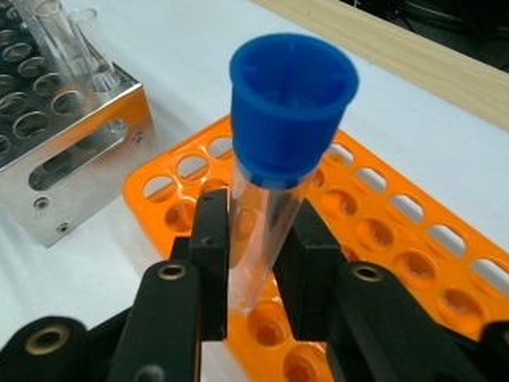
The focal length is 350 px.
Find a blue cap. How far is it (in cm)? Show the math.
Pixel: (293, 74)
Edges: (294, 35), (294, 185)
Size in the image = 185 - 35 = 150 px
True size: about 2.1 cm
Distance = focal length * true size / size in the image = 350 * 2.1 / 150 = 4.9 cm
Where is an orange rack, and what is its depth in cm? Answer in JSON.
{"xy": [473, 287], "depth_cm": 14.9}
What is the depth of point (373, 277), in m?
0.07
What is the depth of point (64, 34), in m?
0.19
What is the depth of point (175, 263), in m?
0.07
